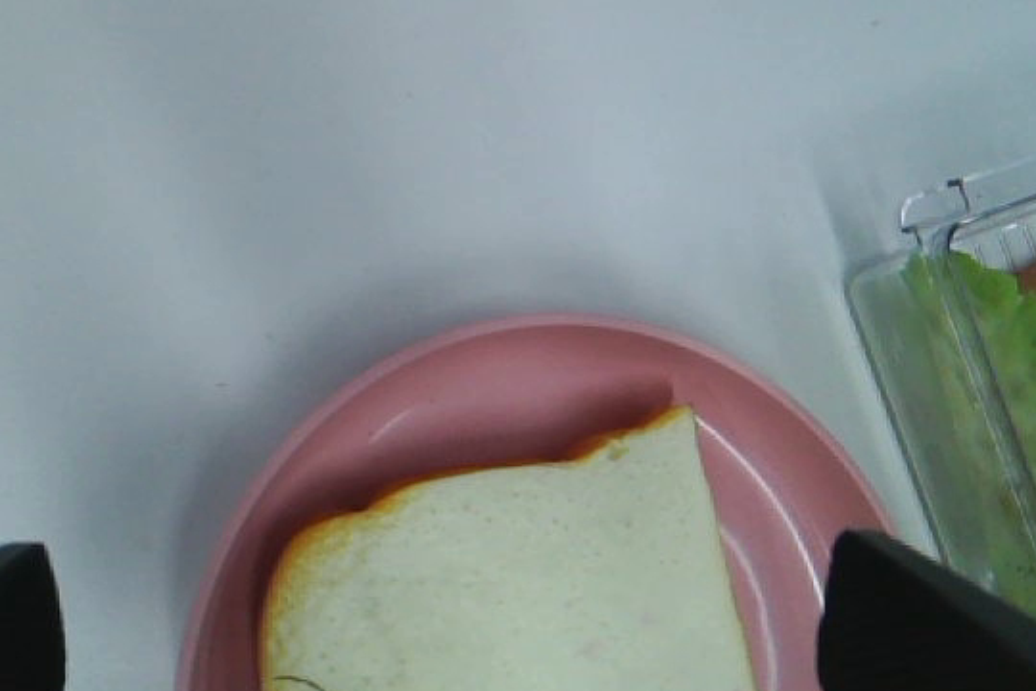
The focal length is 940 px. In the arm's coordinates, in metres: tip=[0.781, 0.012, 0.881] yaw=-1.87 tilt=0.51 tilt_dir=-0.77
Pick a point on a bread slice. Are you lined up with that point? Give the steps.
Bread slice: pixel (507, 670)
Going straight down, the gripper lands at: (309, 519)
Offset right in the image ≈ 0.053 m
Offset up in the image ≈ -0.040 m
Image right, in the arm's axes = (cos(yaw), sin(yaw)) = (cos(-1.87), sin(-1.87)) = (-0.295, -0.956)
Image up, in the arm's axes = (-sin(yaw), cos(yaw)) = (0.956, -0.295)
Move = offset right · image right + offset up · image up = 0.053 · (-0.295, -0.956) + (-0.040) · (0.956, -0.295) = (-0.054, -0.039) m
Target = tip + move = (0.781, 0.012) + (-0.054, -0.039) = (0.727, -0.027) m
Length of the move = √((-0.054)² + (-0.039)²) = 0.067 m
Lined up (within 0.02 m)? 0.067 ≥ 0.02, so no
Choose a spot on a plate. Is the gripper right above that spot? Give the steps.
Plate: pixel (511, 388)
Going straight down, the gripper lands at: (309, 519)
Offset right in the image ≈ 0.057 m
Offset up in the image ≈ 0.035 m
Image right, in the arm's axes = (cos(yaw), sin(yaw)) = (cos(-1.87), sin(-1.87)) = (-0.295, -0.956)
Image up, in the arm's axes = (-sin(yaw), cos(yaw)) = (0.956, -0.295)
Move = offset right · image right + offset up · image up = 0.057 · (-0.295, -0.956) + 0.035 · (0.956, -0.295) = (0.017, -0.065) m
Target = tip + move = (0.781, 0.012) + (0.017, -0.065) = (0.798, -0.053) m
Length of the move = √(0.017² + (-0.065)²) = 0.067 m
Lined up (within 0.02 m)? 0.067 ≥ 0.02, so no
